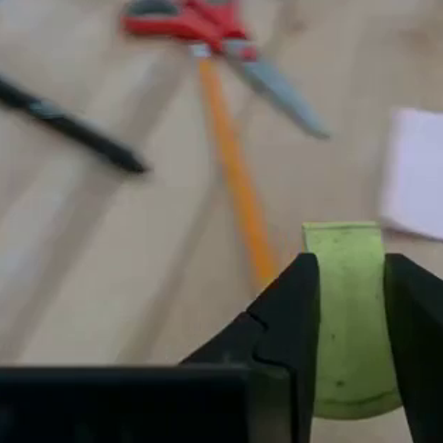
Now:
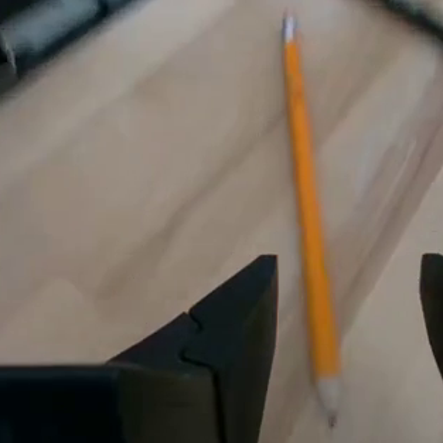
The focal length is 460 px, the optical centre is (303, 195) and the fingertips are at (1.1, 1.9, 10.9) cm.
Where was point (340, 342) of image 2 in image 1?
out of view
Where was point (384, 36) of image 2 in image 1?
[35, 150]
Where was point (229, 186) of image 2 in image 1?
out of view
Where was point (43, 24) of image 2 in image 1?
out of view
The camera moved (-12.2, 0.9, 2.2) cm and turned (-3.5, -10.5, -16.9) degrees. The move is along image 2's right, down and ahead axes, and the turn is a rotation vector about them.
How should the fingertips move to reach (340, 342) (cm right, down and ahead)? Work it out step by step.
Match in image 1: out of view, so can't triangulate
Estimated depth: about 14.1 cm
Right of the camera = (x - centre x) * depth / focal length = (340 - 303) * 14.1 / 460 = 1.1 cm
Down from the camera = (y - centre y) * depth / focal length = (342 - 195) * 14.1 / 460 = 4.5 cm
Offset = (right, down, depth) - fingertips = (1.1, 4.5, 14.1) - (1.1, 1.9, 10.9) = (0.0, 2.6, 3.2) cm
Between the fingers? no
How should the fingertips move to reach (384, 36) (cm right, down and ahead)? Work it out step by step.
Match in image 1: (35, 150)
Lens distortion: small
Without the rotation = (35, 150) rotated by (3.5, 10.5, 16.9) degrees = (161, 67)
Disparity in x = 161 - 384 = -223 px
Pixels from centre = 161 - 303 = -142 px
Depth = (focal length * move right - pixels from centre * move ahead) / disparity = (460 * (-12.2) - (-142) * 2.2) / (-223) = (-5612 - (-312.4)) / (-223) = -5299.6 / (-223) = 23.8 cm
Right of the camera = (x - centre x) * depth / focal length = (384 - 303) * 23.8 / 460 = 4.2 cm
Down from the camera = (y - centre y) * depth / focal length = (36 - 195) * 23.8 / 460 = -8.2 cm
Offset = (right, down, depth) - fingertips = (4.2, -8.2, 23.8) - (1.1, 1.9, 10.9) = (3.1, -10.1, 12.9) cm
Between the fingers? no
